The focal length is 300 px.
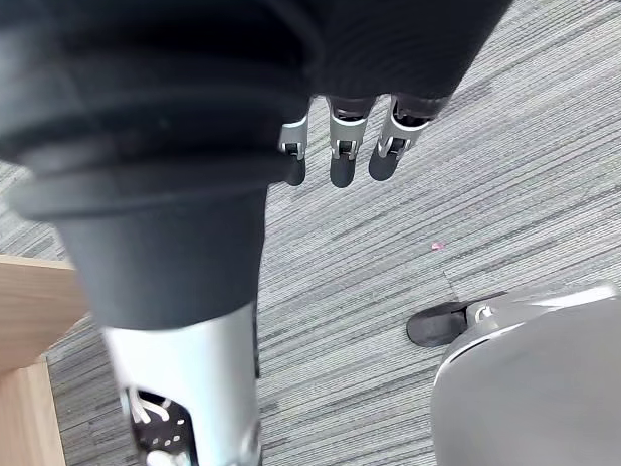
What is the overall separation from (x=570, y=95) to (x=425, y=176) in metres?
0.287

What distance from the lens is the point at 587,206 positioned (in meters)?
0.542

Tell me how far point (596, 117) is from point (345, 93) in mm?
723

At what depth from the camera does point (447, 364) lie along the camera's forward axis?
19.9cm

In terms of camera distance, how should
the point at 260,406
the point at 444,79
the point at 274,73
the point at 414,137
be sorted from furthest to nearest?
the point at 260,406 → the point at 414,137 → the point at 444,79 → the point at 274,73

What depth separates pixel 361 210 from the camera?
647 millimetres

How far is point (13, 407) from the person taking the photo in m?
0.708

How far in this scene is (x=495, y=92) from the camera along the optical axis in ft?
2.009

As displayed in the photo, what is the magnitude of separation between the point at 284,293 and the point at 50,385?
2.497ft

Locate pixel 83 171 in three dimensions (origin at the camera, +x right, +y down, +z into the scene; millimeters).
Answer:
(-29, -8, 38)

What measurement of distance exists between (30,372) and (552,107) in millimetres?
1376

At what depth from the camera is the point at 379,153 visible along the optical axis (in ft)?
0.563

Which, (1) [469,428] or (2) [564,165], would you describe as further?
(2) [564,165]

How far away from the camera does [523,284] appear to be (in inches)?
21.56

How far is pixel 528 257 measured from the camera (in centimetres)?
55.2

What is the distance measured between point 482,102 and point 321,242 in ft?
1.371

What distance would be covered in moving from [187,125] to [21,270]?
0.715 m

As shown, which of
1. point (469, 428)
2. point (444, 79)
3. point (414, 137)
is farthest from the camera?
point (469, 428)

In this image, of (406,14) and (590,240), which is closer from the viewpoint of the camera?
(406,14)

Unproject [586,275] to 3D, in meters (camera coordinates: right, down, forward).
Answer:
(0.469, 0.072, 0.524)

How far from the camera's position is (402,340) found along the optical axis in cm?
58.5

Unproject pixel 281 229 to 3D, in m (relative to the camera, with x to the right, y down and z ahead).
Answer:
(-0.067, -0.006, 0.693)

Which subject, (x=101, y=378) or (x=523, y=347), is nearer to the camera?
(x=523, y=347)
